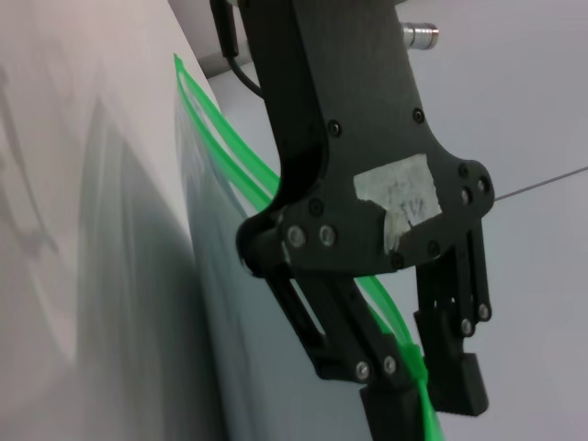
Input: between the point at <551, 373> and the point at <427, 69> which is further from camera
Output: The point at <427, 69>.
Input: Which is closer to the camera if you compare the point at <528, 336> and the point at <525, 105>?
Output: The point at <528, 336>.
Input: Compute the depth of the point at <529, 325> in camera coordinates. I need it in millimetres.
Output: 464 mm.
Input: how far away is the point at <499, 269> from the camera in this shot
I need it in millimetres.
Output: 501 mm.
